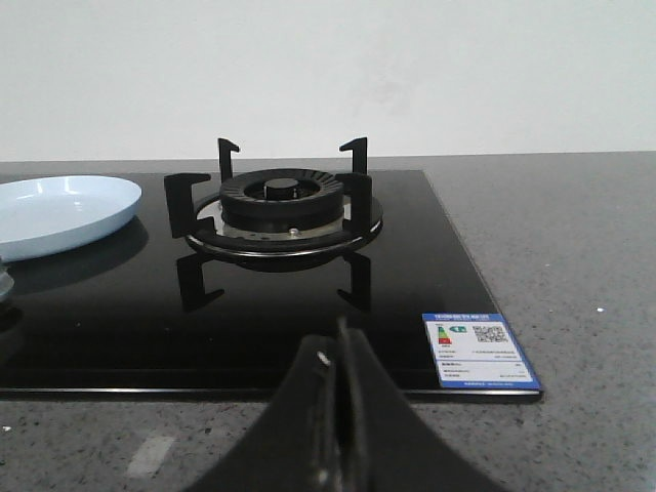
The camera sees the point at x=66, y=419 at a depth of 23.4 centimetres.
In this image, the depth of the point at x=368, y=115 is roughly 70.3 centimetres.
For the point at x=367, y=473 versus the point at x=120, y=433, closer to the camera is the point at x=367, y=473.
As far as I can tell, the point at x=604, y=288 is 34.0 centimetres from the camera.
The distance from the camera to the point at x=314, y=339 comes out to 10.9 centimetres.
In the real scene, the point at x=367, y=473 and the point at x=120, y=433 are separated by 19.7 centimetres, point to point.
